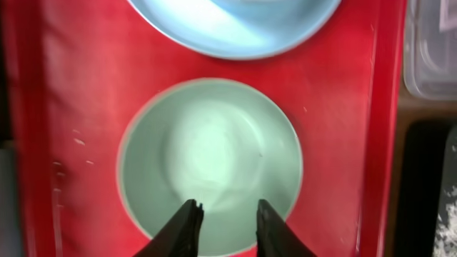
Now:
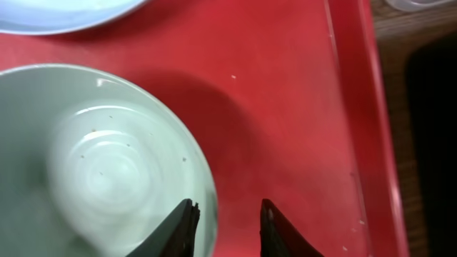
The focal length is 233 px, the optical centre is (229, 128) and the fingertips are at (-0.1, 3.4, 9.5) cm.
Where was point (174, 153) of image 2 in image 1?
[256, 149]
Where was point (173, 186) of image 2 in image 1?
[246, 172]
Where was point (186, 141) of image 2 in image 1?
[267, 144]
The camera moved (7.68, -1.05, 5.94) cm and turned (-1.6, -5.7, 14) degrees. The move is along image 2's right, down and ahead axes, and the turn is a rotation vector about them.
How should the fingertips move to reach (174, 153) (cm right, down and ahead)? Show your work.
Match in image 1: (256, 149)
Lens distortion: small
With the camera's turn undone = (256, 149) rotated by (1.6, 5.7, -14) degrees = (283, 133)
Parallax in x = 283 - 174 = 109 px
Pixels from centre = 283 - 229 = 54 px
Depth = (focal length × move right - pixels from centre × move ahead) / parallax = (233 × 7.68 - 54 × 5.94) / 109 = (1789.44 - 320.76) / 109 = 1468.68 / 109 = 13.5 cm
Right of the camera = (x - centre x) × depth / focal length = (174 - 229) × 13.5 / 233 = -3.2 cm
Down from the camera = (y - centre y) × depth / focal length = (153 - 128) × 13.5 / 233 = 1.4 cm
Offset = (right, down, depth) - fingertips = (-3.2, 1.4, 13.5) - (-0.1, 3.4, 9.5) = (-3.1, -2.0, 4.0) cm
Would closing now pinch that exact spot? no
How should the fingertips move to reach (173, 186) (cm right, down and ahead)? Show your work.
Match in image 1: (246, 172)
Lens distortion: small
With the camera's turn undone = (246, 172) rotated by (1.6, 5.7, -14) degrees = (279, 158)
Parallax in x = 279 - 173 = 106 px
Pixels from centre = 279 - 229 = 50 px
Depth = (focal length × move right - pixels from centre × move ahead) / parallax = (233 × 7.68 - 50 × 5.94) / 106 = (1789.44 - 297) / 106 = 1492.44 / 106 = 14.1 cm
Right of the camera = (x - centre x) × depth / focal length = (173 - 229) × 14.1 / 233 = -3.4 cm
Down from the camera = (y - centre y) × depth / focal length = (186 - 128) × 14.1 / 233 = 3.5 cm
Offset = (right, down, depth) - fingertips = (-3.4, 3.5, 14.1) - (-0.1, 3.4, 9.5) = (-3.3, 0.1, 4.6) cm
Would closing now pinch that exact spot? no
